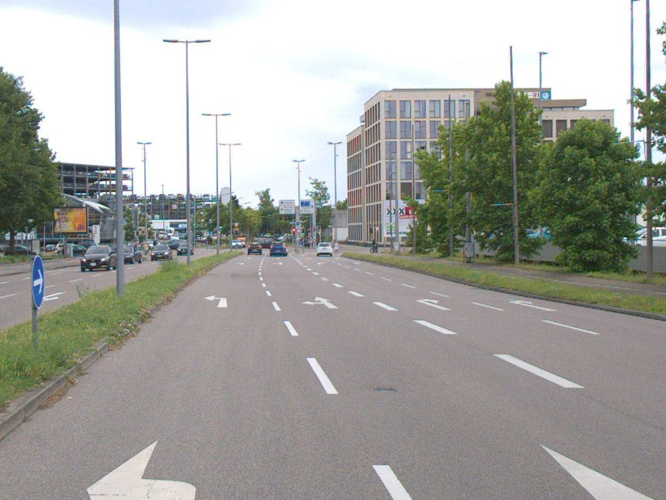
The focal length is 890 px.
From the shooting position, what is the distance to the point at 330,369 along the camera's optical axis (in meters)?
11.1

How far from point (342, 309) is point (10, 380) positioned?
44.6ft

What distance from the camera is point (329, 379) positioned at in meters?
10.3

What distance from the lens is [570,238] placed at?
4048cm

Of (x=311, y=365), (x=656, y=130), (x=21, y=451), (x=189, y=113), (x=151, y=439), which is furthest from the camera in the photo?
(x=189, y=113)

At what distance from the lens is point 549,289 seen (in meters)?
28.8

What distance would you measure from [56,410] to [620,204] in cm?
3576

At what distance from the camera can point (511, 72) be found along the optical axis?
48927 mm

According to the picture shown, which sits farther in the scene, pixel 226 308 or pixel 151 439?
pixel 226 308

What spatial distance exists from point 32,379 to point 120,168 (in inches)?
543

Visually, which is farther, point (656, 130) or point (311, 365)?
point (656, 130)

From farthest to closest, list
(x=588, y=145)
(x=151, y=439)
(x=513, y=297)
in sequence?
1. (x=588, y=145)
2. (x=513, y=297)
3. (x=151, y=439)

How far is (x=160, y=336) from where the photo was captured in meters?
14.5

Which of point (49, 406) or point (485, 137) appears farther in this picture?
point (485, 137)

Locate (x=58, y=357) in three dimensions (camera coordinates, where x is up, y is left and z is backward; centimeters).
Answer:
(-112, 299, -958)

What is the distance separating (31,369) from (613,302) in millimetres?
18119

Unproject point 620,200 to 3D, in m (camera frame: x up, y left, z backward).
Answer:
(2.02, -12.25, -39.04)

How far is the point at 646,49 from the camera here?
32.8 m

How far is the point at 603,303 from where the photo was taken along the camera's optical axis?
78.5 feet

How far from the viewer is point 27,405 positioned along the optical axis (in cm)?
761

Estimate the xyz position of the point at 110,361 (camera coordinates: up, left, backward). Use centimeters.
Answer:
(-137, 284, -1128)

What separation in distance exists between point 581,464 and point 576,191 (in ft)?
115

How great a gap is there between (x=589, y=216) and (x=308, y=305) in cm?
2130
